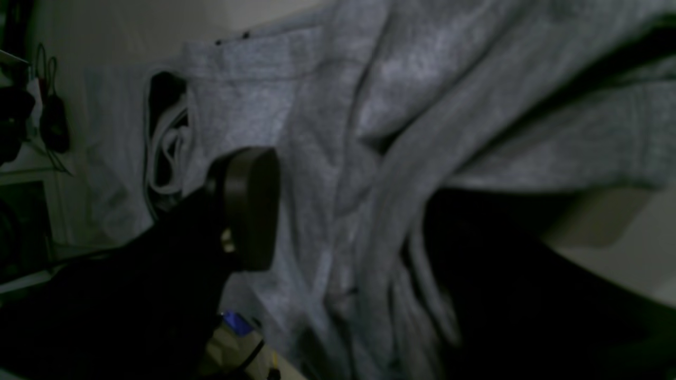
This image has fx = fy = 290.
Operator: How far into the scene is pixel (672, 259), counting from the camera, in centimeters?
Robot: About 7.0 centimeters.
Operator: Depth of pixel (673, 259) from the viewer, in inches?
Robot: About 2.8 inches.
